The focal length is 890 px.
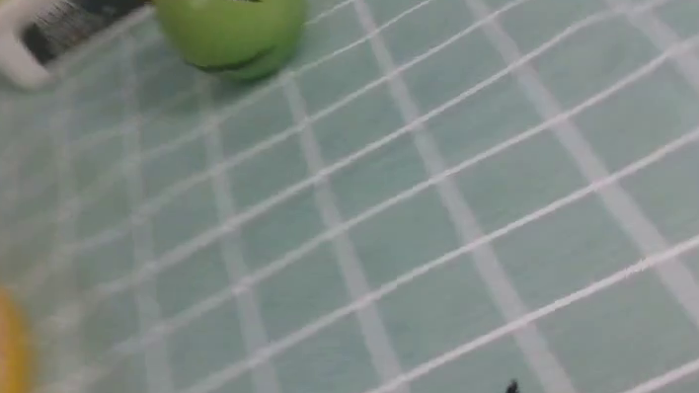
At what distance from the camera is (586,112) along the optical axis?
0.333m

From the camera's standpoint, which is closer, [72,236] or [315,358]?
[315,358]

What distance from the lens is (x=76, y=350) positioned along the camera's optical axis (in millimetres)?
381

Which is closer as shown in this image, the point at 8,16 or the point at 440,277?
the point at 440,277

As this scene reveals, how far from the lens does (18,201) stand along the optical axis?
481 millimetres

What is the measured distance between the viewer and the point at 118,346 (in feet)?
1.212

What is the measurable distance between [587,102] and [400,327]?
0.109m

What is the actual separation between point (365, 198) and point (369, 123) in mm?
43

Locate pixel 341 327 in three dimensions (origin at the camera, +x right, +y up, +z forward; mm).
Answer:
(-3, -47, 318)

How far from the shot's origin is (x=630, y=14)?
36.1cm

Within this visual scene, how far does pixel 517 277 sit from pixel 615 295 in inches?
1.26

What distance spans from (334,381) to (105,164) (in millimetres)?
215

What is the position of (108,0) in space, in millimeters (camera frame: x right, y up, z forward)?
(-146, 119, 535)

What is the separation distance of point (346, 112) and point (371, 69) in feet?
0.083

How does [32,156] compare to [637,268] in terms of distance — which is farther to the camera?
[32,156]

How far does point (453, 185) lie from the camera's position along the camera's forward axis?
33.7 cm

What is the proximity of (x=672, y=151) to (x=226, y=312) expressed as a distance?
17.0 centimetres

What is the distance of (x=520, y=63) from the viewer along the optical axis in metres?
0.367

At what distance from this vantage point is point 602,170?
1.020ft

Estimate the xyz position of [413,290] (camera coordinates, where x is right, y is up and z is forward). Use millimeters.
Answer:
(22, -33, 312)

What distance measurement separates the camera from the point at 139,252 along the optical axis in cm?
40.0
